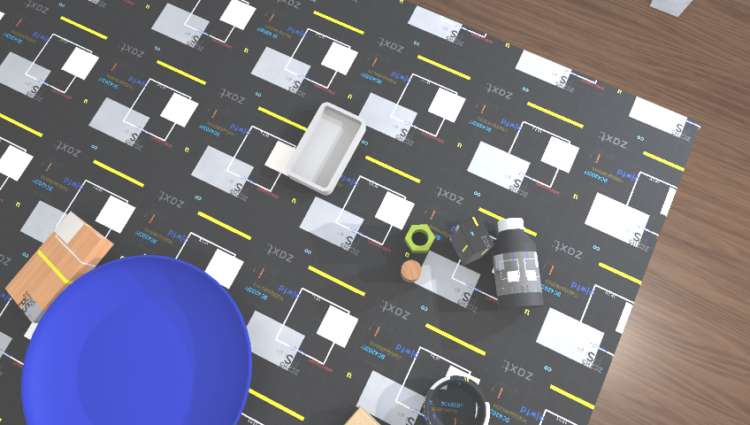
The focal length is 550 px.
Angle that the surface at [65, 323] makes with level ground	28 deg
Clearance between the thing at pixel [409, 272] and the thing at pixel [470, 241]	5.1 cm
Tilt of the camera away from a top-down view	14 deg
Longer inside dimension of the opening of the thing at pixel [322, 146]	10.0 cm
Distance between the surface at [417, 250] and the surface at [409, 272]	3.2 cm
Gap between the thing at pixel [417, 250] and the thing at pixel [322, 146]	11.1 cm
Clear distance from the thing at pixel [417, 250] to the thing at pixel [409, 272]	1.3 cm
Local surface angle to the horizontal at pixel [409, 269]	0 deg
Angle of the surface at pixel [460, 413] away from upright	90 deg
